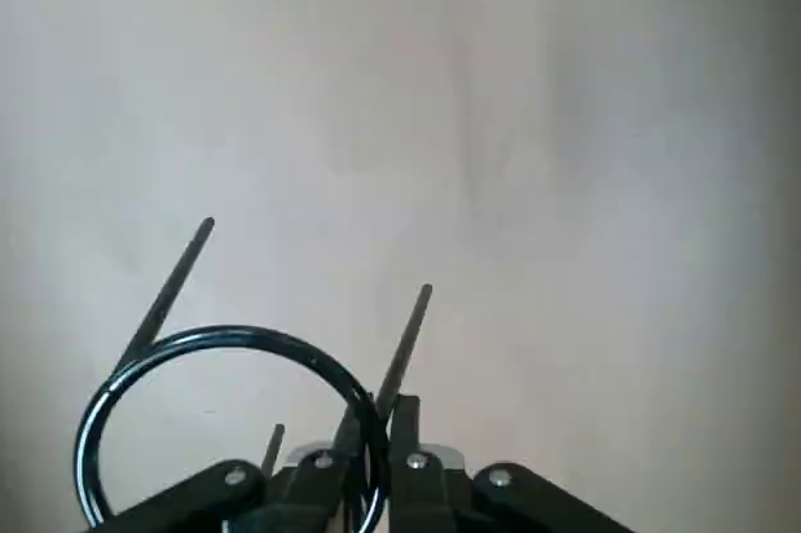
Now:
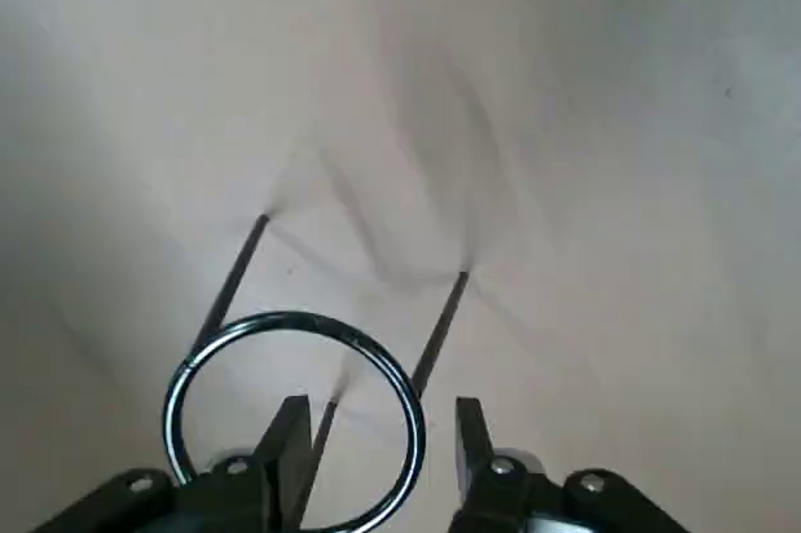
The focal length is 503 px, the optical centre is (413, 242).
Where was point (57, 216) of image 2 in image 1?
out of view
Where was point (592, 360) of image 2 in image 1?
[333, 400]
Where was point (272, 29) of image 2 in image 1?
[146, 81]
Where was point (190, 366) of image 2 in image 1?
moved
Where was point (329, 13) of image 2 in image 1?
[193, 85]
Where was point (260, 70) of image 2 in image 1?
[129, 109]
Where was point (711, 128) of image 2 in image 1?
[458, 260]
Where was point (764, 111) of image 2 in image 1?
[499, 260]
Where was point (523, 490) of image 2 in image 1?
on the gripper
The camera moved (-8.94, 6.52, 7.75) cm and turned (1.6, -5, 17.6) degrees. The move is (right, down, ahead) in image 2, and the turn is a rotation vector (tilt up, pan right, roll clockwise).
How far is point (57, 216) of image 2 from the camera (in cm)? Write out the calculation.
Same point in image 1: out of view, so can't triangulate
Depth by eye ≈ 26.9 cm
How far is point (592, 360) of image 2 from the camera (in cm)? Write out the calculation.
Same point in image 1: (333, 400)
Lens distortion: small
With the camera's turn undone = (333, 400) rotated by (-1.6, 5, -17.6) degrees = (430, 425)
Disparity in x = 430 - 592 = -162 px
Pixels from centre = 430 - 413 = 17 px
Depth = (focal length · move right - pixels from centre · move ahead) / disparity = (503 · (-8.94) - 17 · 7.75) / (-162) = (-4496.82 - 131.75) / (-162) = -4628.57 / (-162) = 28.6 cm
